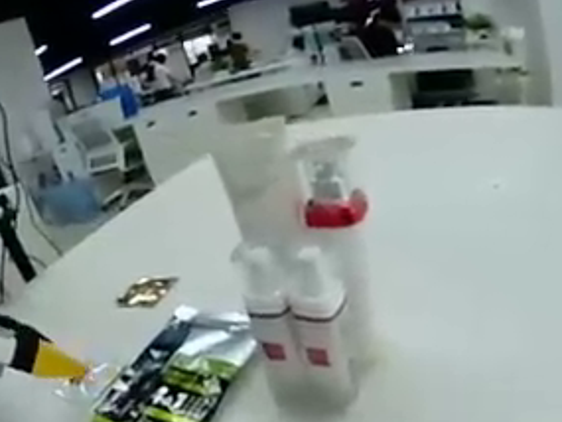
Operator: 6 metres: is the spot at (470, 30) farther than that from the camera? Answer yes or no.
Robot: no
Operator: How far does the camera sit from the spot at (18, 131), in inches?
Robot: 156.0 inches
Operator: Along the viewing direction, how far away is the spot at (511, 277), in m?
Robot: 0.347 metres
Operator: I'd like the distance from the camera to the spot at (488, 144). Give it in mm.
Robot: 707 millimetres
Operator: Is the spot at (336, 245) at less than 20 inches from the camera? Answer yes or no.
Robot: yes
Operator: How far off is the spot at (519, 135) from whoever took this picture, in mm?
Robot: 735 millimetres
